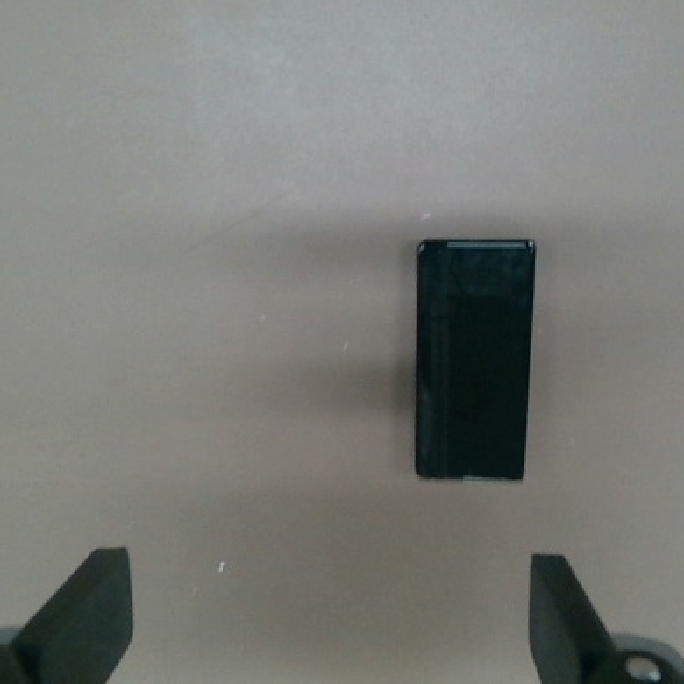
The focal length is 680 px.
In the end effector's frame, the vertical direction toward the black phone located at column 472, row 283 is up.
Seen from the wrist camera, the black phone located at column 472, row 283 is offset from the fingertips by 6.8 centimetres to the right.
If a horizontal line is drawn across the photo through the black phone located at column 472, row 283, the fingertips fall below it.
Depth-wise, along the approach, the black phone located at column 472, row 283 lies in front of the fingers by 25.5 centimetres.
